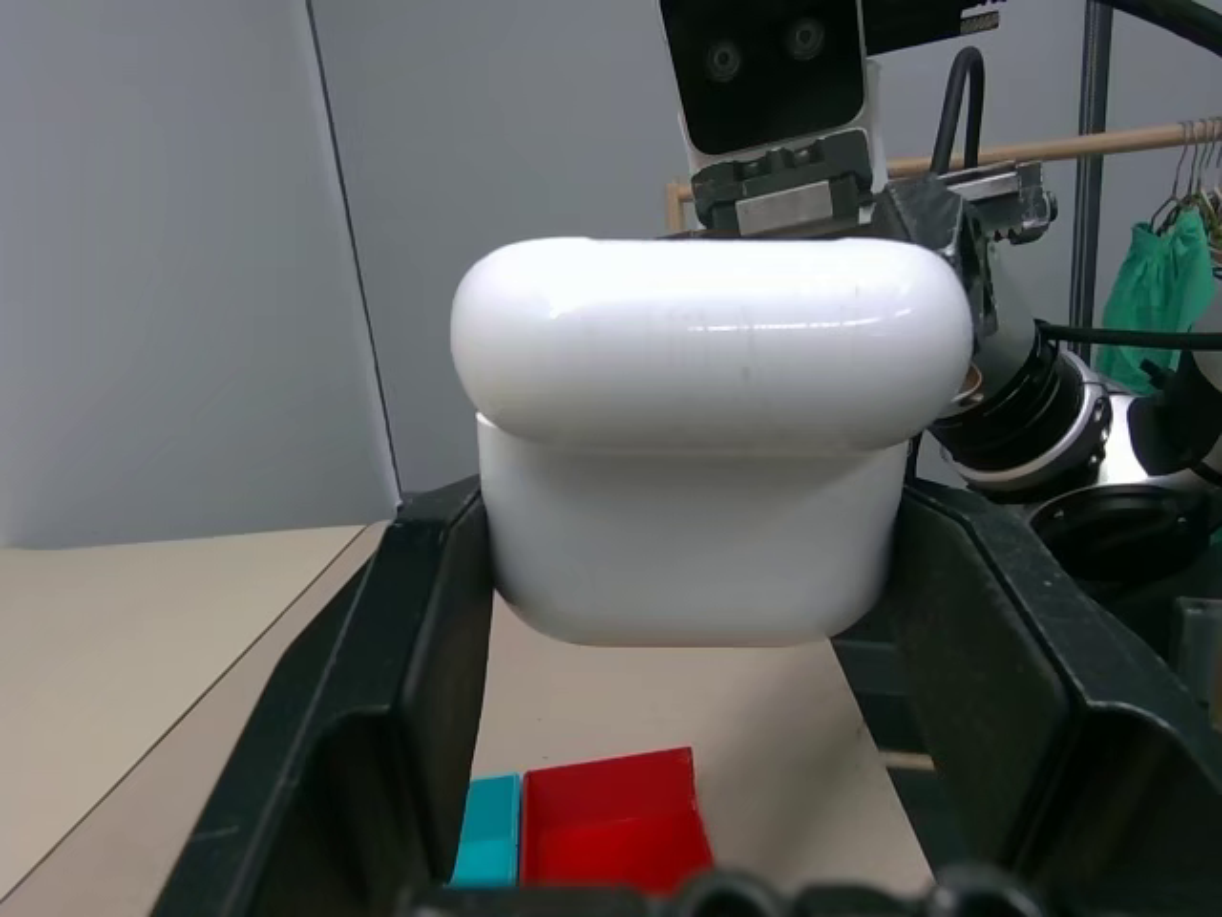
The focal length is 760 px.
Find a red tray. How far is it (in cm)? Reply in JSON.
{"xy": [575, 845], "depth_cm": 30.2}
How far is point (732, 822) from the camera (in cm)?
30.7
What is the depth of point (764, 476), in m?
0.082
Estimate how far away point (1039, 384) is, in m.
0.283
